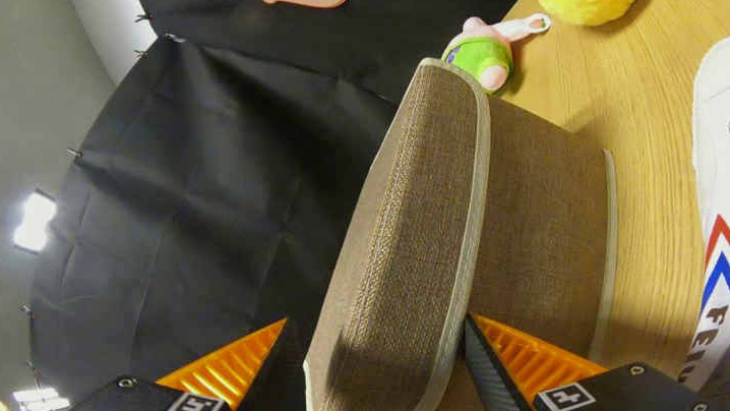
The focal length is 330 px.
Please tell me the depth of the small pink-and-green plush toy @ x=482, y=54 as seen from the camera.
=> 41.3 centimetres
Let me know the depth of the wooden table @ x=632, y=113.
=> 19.4 centimetres
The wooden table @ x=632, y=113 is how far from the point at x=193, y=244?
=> 110.1 centimetres
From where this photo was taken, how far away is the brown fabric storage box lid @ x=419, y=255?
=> 13.2 centimetres
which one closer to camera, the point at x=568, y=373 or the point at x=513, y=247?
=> The point at x=568, y=373
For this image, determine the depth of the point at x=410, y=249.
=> 13.2 centimetres
